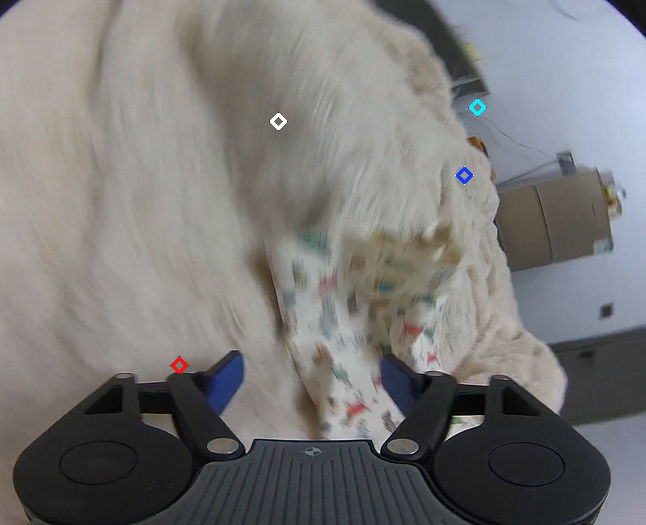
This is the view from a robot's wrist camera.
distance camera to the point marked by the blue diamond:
0.644 m
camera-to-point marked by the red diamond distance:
0.147 m
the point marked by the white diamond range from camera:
0.184 m
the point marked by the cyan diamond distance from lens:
1.289 m
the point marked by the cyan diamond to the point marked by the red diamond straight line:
1.819 m
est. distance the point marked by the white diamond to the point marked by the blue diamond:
0.623 m
